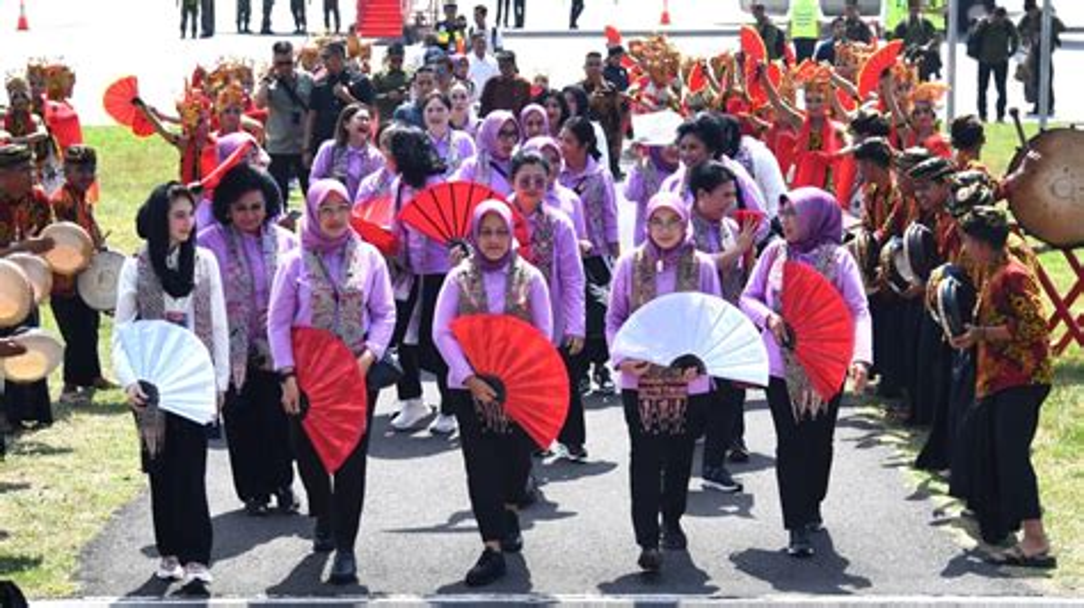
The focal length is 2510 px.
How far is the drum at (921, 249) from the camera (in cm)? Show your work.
Endpoints: (914, 222), (925, 283)
True span ≈ 34.0 cm
Span in pixels = sqrt((925 - 914)^2 + (283 - 222)^2) = 62 px
Depth = focal length * true span / span in pixels = 2510 * 34.0 / 62 = 1376.5 cm
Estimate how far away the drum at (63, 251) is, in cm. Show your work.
Endpoints: (40, 236), (91, 236)
True span ≈ 28.6 cm
Span in pixels = 91 - 40 = 51 px
Depth = focal length * true span / span in pixels = 2510 * 28.6 / 51 = 1407.6 cm
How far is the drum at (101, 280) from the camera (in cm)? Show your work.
Endpoints: (107, 249), (94, 310)
True span ≈ 38.1 cm
Span in pixels = sqrt((107 - 94)^2 + (310 - 249)^2) = 62 px
Depth = focal length * true span / span in pixels = 2510 * 38.1 / 62 = 1542.4 cm
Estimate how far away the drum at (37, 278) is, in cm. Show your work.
Endpoints: (13, 253), (45, 301)
True span ≈ 29.0 cm
Span in pixels = sqrt((45 - 13)^2 + (301 - 253)^2) = 58 px
Depth = focal length * true span / span in pixels = 2510 * 29.0 / 58 = 1255.0 cm
